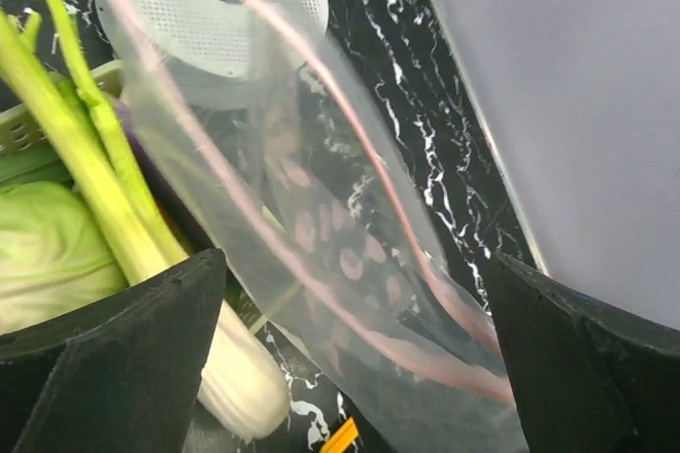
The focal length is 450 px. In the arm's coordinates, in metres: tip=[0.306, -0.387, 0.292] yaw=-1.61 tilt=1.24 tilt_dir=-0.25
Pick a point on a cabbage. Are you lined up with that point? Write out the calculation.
Cabbage: at (24, 265)
Spot straight below the gripper: (187, 314)
Gap right in the image ≈ -0.106 m
Gap up in the image ≈ 0.012 m
Image right, in the arm's axes = (cos(yaw), sin(yaw)) = (cos(-1.61), sin(-1.61)) = (-0.039, -0.999)
Image up, in the arm's axes = (-sin(yaw), cos(yaw)) = (0.999, -0.039)
Move = gap right × image right + gap up × image up = -0.106 × (-0.039, -0.999) + 0.012 × (0.999, -0.039) = (0.016, 0.105) m
New position = tip + move = (0.306, -0.387) + (0.016, 0.105) = (0.322, -0.282) m
Distance to move = √(0.016² + 0.105²) = 0.106 m
Lined up (within 0.02 m)? 0.106 ≥ 0.02, so no
